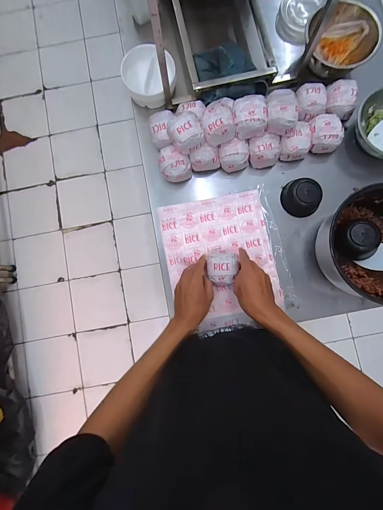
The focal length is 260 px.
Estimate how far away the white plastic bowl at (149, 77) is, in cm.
63.6
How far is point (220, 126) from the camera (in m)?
0.553
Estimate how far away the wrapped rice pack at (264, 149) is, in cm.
61.6
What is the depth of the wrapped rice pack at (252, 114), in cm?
57.6
